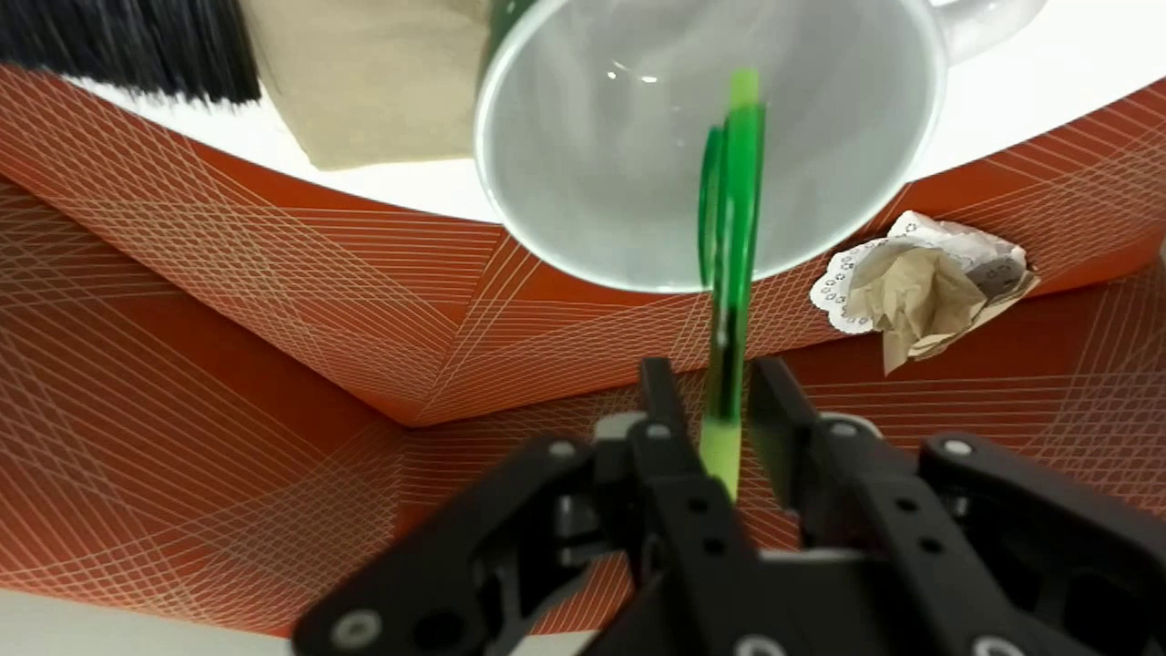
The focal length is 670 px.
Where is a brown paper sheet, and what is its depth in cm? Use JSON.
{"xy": [921, 302], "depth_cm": 80.9}
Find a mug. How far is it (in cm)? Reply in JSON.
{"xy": [608, 69], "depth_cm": 24.3}
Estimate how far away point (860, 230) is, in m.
0.782
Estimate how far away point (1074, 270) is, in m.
0.865
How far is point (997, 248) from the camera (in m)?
0.772
